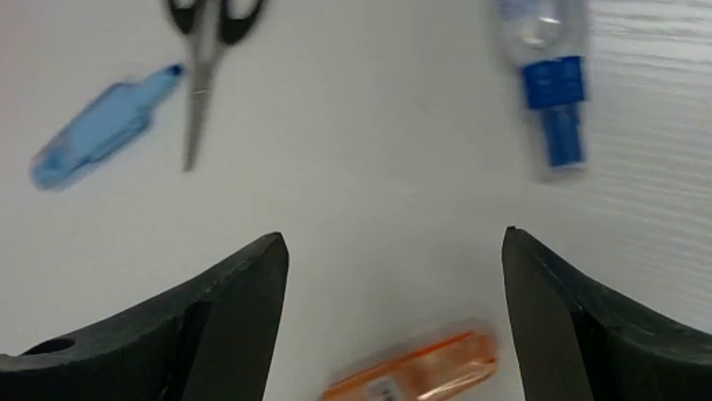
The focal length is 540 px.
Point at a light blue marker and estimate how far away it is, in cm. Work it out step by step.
Location: (116, 117)
Edges: (92, 102), (123, 146)
Span in pixels = sqrt((123 - 92)^2 + (146 - 102)^2) = 54 px
Real span ≈ 2.7 cm
Depth = focal length * real span / span in pixels = 540 * 2.7 / 54 = 27.0 cm
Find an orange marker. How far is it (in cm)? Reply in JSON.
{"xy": [375, 400], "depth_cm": 22.9}
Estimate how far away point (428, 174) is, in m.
0.23
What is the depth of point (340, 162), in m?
0.24
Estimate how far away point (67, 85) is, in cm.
29.3
